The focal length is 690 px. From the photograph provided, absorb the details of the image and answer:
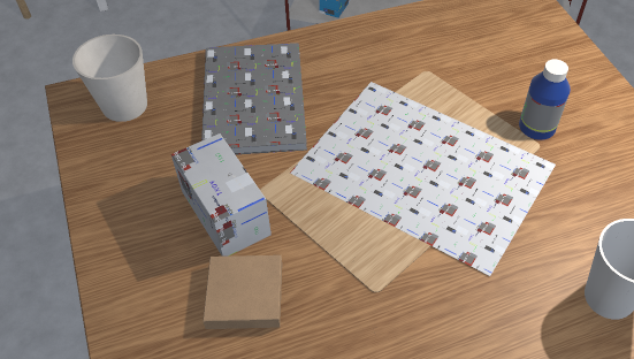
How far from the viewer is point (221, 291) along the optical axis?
2.617ft

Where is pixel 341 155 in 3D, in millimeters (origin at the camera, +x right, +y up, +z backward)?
(33, 32, -946)

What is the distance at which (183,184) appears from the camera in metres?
0.875

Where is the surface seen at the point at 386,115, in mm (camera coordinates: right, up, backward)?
(99, 92, -991)

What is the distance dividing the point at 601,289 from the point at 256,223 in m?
0.406

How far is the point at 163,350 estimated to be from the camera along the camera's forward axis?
778 millimetres

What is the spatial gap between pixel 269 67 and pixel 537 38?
0.432 metres

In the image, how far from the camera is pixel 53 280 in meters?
1.939

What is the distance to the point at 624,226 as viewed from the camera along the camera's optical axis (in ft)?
2.461

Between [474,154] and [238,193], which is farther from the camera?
[474,154]

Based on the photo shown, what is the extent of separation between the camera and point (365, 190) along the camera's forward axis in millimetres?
907

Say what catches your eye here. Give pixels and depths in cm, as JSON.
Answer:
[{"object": "bottle", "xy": [545, 101], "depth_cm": 90.0}, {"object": "box", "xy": [243, 292], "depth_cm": 79.6}, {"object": "book", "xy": [254, 98], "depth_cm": 100.1}]

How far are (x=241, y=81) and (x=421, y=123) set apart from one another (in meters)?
0.271

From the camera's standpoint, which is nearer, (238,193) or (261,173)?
(238,193)

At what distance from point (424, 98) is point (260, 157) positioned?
0.845 feet

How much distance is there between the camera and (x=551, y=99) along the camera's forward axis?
0.894 m

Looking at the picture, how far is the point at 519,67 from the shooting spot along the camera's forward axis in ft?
3.451
